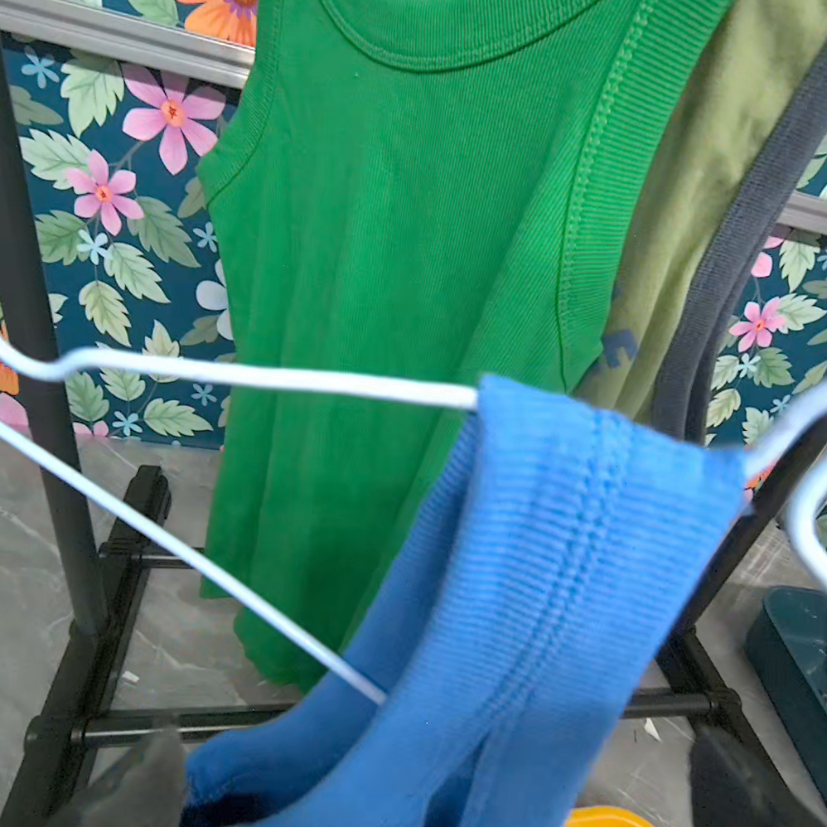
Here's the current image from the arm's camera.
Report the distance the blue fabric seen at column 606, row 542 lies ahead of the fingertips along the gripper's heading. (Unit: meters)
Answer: 0.015 m.
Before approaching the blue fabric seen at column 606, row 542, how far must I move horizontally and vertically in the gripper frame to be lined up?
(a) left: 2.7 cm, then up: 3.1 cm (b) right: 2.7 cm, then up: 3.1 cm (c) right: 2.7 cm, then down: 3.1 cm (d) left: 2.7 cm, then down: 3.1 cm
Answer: b
